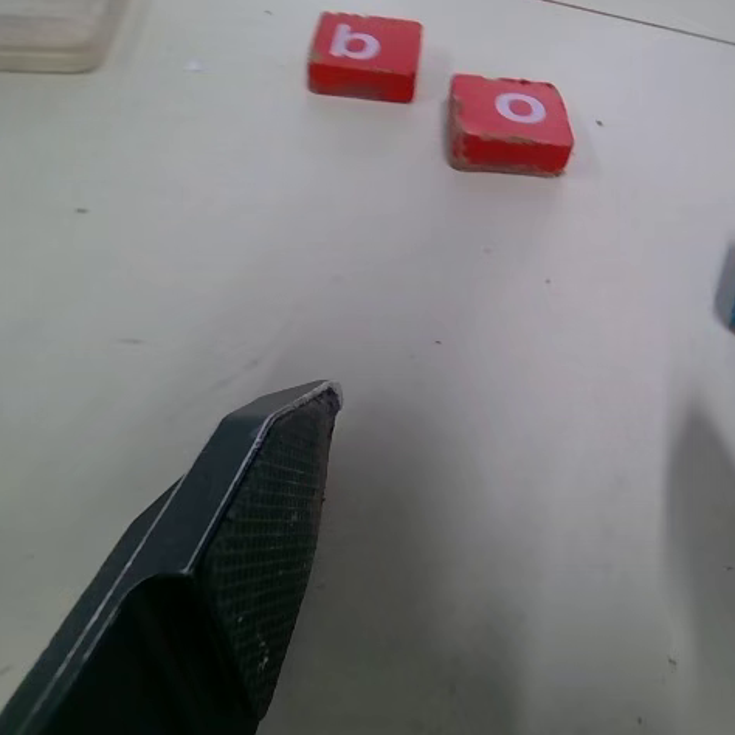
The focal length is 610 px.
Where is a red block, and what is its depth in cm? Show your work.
Pixel: (365, 56)
Endpoints: (313, 51), (417, 62)
Apparent size = √((417 − 313)² + (62 − 51)²) = 105 px
True size ≈ 2.9 cm
Depth = focal length × true size / apparent size = 610 × 2.9 / 105 = 16.8 cm
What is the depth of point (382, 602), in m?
0.093
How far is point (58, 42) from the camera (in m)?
0.160
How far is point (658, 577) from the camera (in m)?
0.101
